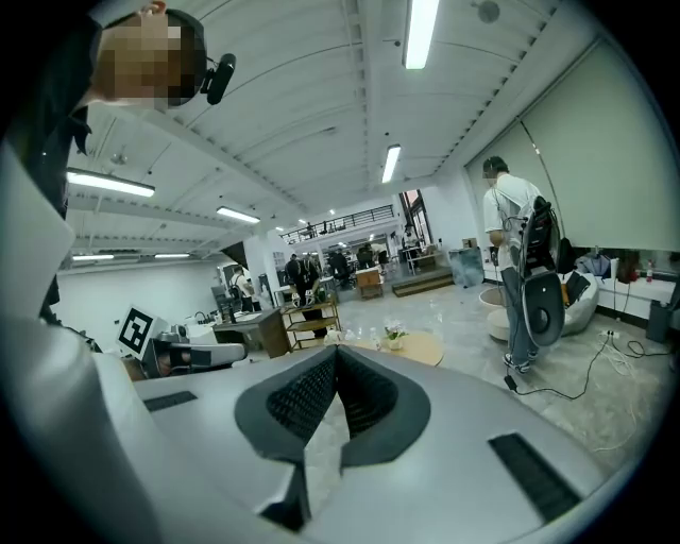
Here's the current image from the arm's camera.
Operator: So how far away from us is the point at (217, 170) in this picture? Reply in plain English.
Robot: 1.80 metres from the camera.
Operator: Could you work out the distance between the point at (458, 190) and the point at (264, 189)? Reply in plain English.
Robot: Roughly 4.03 metres.
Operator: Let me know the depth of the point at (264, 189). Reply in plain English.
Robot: Somewhere near 2.49 metres.
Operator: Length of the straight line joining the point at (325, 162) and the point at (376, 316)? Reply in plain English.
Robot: Around 2.92 metres, point to point.
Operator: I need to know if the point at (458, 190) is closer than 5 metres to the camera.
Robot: Yes
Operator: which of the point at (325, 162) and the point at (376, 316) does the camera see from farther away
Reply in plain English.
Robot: The point at (376, 316) is further.
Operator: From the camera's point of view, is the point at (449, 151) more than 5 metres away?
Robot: No
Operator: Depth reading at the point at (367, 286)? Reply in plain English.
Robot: The point at (367, 286) sits about 4.07 metres away.
